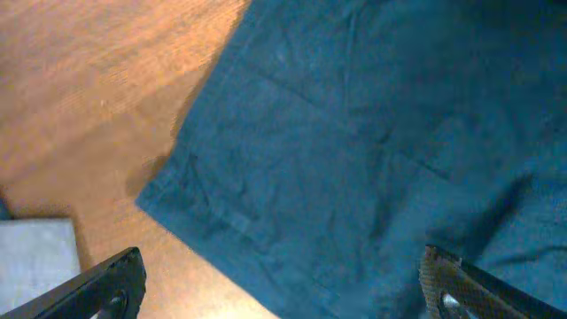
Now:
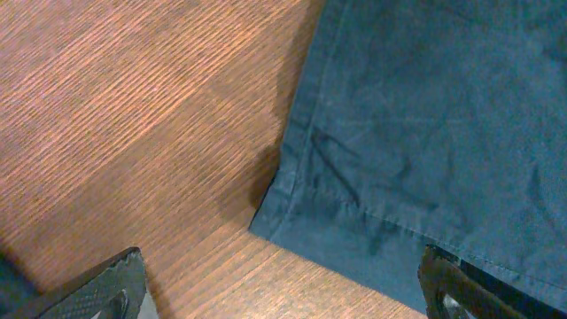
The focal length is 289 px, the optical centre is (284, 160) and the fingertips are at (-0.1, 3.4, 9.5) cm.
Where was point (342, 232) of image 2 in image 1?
[190, 219]
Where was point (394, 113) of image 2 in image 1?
[244, 151]
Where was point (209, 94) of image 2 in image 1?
[134, 112]
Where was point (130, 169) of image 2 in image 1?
[78, 149]
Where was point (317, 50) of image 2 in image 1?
[201, 100]
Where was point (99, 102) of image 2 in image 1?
[66, 102]
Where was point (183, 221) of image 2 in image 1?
[103, 189]
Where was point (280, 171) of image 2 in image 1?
[160, 172]
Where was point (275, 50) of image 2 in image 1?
[180, 93]
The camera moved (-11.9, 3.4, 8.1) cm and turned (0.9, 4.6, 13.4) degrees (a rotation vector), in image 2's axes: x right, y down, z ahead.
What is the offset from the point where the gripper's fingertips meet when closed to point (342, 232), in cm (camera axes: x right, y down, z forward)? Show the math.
In image 1: (190, 219)
Lens distortion: small
With the camera's turn undone = (190, 219) rotated by (-0.9, -4.6, -13.4) degrees = (181, 249)
Shift in x = 181 - 342 = -161 px
Pixels from centre = 181 - 284 = -103 px
Depth = (focal length * move right - pixels from centre * move ahead) / shift = (289 * (-11.9) - (-103) * 8.1) / (-161) = (-3439.1 - (-834.3)) / (-161) = -2604.8 / (-161) = 16.2 cm
Right of the camera = (x - centre x) * depth / focal length = (342 - 284) * 16.2 / 289 = 3.3 cm
Down from the camera = (y - centre y) * depth / focal length = (232 - 160) * 16.2 / 289 = 4.0 cm
From the fingertips = (right, down, depth) - fingertips = (3.3, 4.0, 16.2) - (-0.1, 3.4, 9.5) = (3.4, 0.6, 6.7) cm
Would the fingertips close on that exact spot? no
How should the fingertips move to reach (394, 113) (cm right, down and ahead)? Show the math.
In image 1: (244, 151)
Lens distortion: small
With the camera's turn undone = (244, 151) rotated by (-0.9, -4.6, -13.4) degrees = (220, 168)
Shift in x = 220 - 394 = -174 px
Pixels from centre = 220 - 284 = -64 px
Depth = (focal length * move right - pixels from centre * move ahead) / shift = (289 * (-11.9) - (-64) * 8.1) / (-174) = (-3439.1 - (-518.4)) / (-174) = -2920.7 / (-174) = 16.8 cm
Right of the camera = (x - centre x) * depth / focal length = (394 - 284) * 16.8 / 289 = 6.4 cm
Down from the camera = (y - centre y) * depth / focal length = (113 - 160) * 16.8 / 289 = -2.7 cm
From the fingertips = (right, down, depth) - fingertips = (6.4, -2.7, 16.8) - (-0.1, 3.4, 9.5) = (6.5, -6.1, 7.3) cm
Would the fingertips close on that exact spot? no
